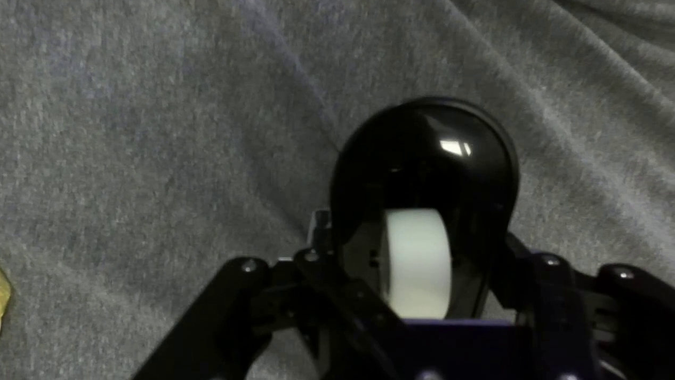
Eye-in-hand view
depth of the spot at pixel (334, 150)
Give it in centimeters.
19.6 cm from the camera.
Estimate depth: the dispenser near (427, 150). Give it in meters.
Close to 0.142 m.
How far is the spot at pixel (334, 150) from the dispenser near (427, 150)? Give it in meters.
I get 0.064 m.
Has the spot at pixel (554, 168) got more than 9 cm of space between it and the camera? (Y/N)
Y.
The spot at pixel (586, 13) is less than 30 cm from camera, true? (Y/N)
Y.
